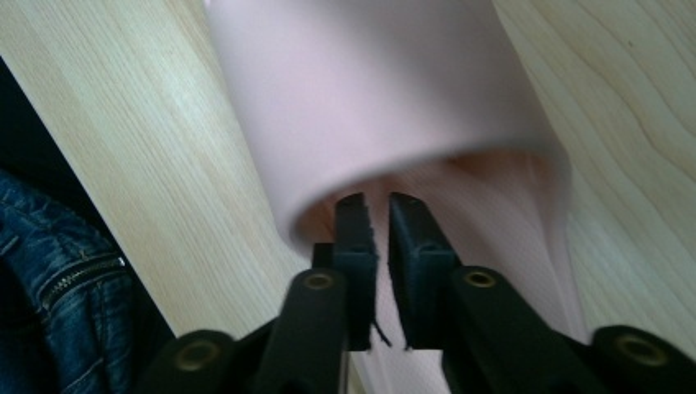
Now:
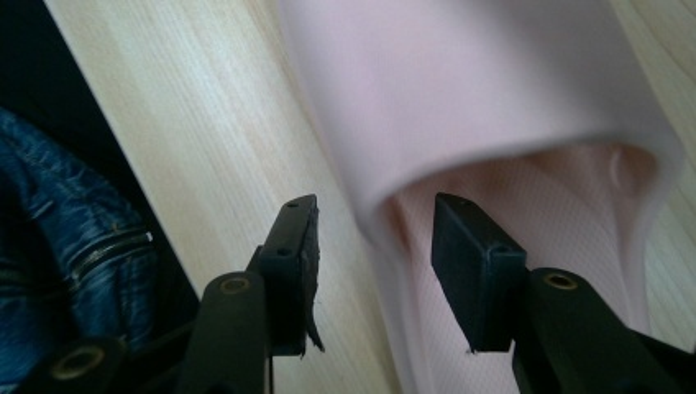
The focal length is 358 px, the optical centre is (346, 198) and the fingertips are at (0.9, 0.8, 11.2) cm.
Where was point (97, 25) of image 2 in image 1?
[51, 72]
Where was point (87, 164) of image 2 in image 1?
[52, 198]
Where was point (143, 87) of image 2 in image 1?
[98, 126]
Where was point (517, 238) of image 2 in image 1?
[452, 235]
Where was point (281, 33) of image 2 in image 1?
[223, 70]
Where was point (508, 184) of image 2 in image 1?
[444, 185]
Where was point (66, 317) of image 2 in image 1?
[40, 348]
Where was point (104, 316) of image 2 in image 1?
[77, 341]
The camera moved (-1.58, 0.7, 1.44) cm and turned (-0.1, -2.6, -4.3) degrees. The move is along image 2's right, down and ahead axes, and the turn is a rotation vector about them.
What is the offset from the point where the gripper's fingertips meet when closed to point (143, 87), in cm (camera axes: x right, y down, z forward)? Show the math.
In image 1: (98, 126)
Lens distortion: small
With the camera's turn undone = (98, 126) rotated by (0.1, 2.6, 4.3) degrees = (127, 110)
Shift in y = 110 - 87 = 23 px
Pixels from centre = 110 - 198 = -88 px
Depth = (focal length * move down - pixels from centre * move ahead) / shift = (358 * 0.7 - (-88) * 1.44) / 23 = (250.6 - (-126.72)) / 23 = 377.32 / 23 = 16.4 cm
Right of the camera = (x - centre x) * depth / focal length = (143 - 346) * 16.4 / 358 = -9.3 cm
Down from the camera = (y - centre y) * depth / focal length = (87 - 198) * 16.4 / 358 = -5.1 cm
Offset = (right, down, depth) - fingertips = (-9.3, -5.1, 16.4) - (0.9, 0.8, 11.2) = (-10.2, -5.9, 5.2) cm
Between the fingers? no
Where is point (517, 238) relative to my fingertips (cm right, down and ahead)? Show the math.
In image 1: (452, 235)
Lens distortion: small
With the camera's turn undone = (452, 235) rotated by (0.1, 2.6, 4.3) degrees = (467, 243)
Shift in x = 467 - 517 = -50 px
Pixels from centre = 467 - 346 = 121 px
Depth = (focal length * move right - pixels from centre * move ahead) / shift = (358 * (-1.58) - 121 * 1.44) / (-50) = (-565.64 - 174.24) / (-50) = -739.88 / (-50) = 14.8 cm
Right of the camera = (x - centre x) * depth / focal length = (517 - 346) * 14.8 / 358 = 7.1 cm
Down from the camera = (y - centre y) * depth / focal length = (238 - 198) * 14.8 / 358 = 1.7 cm
Offset = (right, down, depth) - fingertips = (7.1, 1.7, 14.8) - (0.9, 0.8, 11.2) = (6.2, 0.9, 3.6) cm
Between the fingers? no
